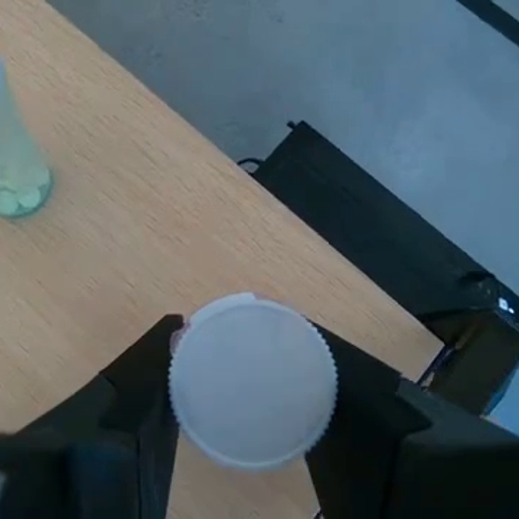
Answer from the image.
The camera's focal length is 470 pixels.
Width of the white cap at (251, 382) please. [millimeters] Approx. 27 millimetres.
